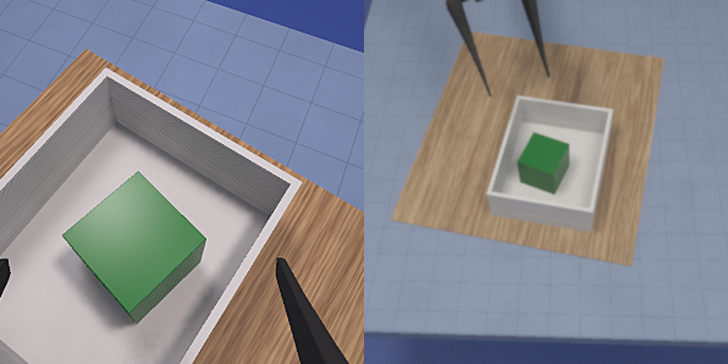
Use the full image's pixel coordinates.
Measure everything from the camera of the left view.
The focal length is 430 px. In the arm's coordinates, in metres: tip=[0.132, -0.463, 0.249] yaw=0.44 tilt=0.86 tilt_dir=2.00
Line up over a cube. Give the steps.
Cube: pixel (137, 246)
Spot straight below the gripper: (157, 322)
Error right in the picture ~ -0.010 m
Error up in the picture ~ 0.032 m
Picture right, in the arm's axes = (cos(yaw), sin(yaw)) = (cos(0.44), sin(0.44)) = (0.905, 0.426)
Picture up, in the arm's axes = (-sin(yaw), cos(yaw)) = (-0.426, 0.905)
Move = error right * picture right + error up * picture up = -0.010 * (0.905, 0.426) + 0.032 * (-0.426, 0.905) = (-0.023, 0.025) m
Goal = tip + move = (0.132, -0.463) + (-0.023, 0.025) = (0.109, -0.438) m
Length of the move = sqrt((-0.023)**2 + 0.025**2) = 0.034 m
Lined up before the move (within 0.02 m)? 0.034 >= 0.02, so no
